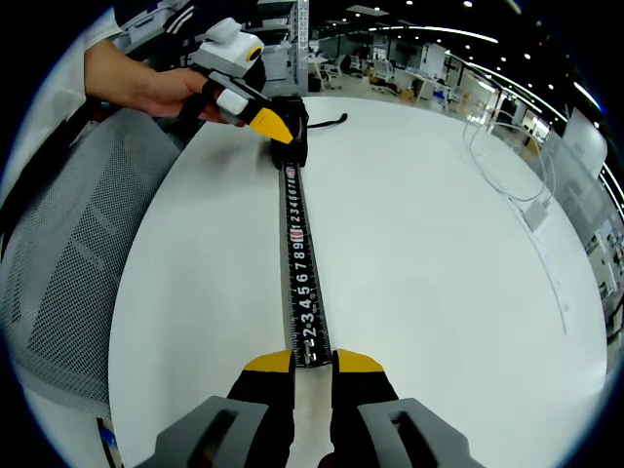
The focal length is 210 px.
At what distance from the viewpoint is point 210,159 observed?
0.908 feet

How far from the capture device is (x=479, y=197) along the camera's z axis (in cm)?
23.4

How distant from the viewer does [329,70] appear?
344.3 cm

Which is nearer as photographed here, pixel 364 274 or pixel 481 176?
pixel 364 274

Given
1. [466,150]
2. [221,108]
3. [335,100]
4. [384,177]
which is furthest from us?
[335,100]

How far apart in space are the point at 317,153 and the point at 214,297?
9.17 inches

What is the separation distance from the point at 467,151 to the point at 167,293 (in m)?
0.563

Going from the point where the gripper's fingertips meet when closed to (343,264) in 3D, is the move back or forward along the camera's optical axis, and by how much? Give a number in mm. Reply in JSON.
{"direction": "forward", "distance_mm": 44}

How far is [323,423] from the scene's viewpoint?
0.325 ft

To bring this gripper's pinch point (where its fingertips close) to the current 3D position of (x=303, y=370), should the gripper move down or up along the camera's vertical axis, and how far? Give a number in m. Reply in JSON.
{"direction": "down", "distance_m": 0.020}

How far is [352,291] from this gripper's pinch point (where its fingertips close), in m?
0.049

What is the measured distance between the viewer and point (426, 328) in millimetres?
138

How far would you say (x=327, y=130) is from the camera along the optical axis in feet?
1.084

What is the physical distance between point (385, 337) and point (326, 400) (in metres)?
0.062

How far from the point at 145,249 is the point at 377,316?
0.243 metres

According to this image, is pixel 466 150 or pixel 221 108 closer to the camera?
pixel 221 108

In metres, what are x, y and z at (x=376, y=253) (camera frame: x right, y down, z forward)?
(0.055, 0.006, 0.176)

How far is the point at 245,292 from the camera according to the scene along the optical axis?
0.503ft

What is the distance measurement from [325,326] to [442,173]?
0.941ft

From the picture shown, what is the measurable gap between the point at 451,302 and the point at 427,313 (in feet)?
0.098

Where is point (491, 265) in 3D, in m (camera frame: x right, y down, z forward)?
(0.200, 0.020, 0.169)

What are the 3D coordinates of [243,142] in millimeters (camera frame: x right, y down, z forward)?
(-121, -178, 303)

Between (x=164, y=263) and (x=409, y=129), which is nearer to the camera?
(x=164, y=263)

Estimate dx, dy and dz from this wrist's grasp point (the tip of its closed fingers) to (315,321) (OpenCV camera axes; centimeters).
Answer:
(-0.4, -1.5, 0.1)

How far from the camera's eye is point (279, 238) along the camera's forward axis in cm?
18.5

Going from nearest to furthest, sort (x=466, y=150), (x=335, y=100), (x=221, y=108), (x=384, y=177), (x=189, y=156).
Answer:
1. (x=221, y=108)
2. (x=384, y=177)
3. (x=189, y=156)
4. (x=466, y=150)
5. (x=335, y=100)

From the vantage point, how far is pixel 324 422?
0.099 m
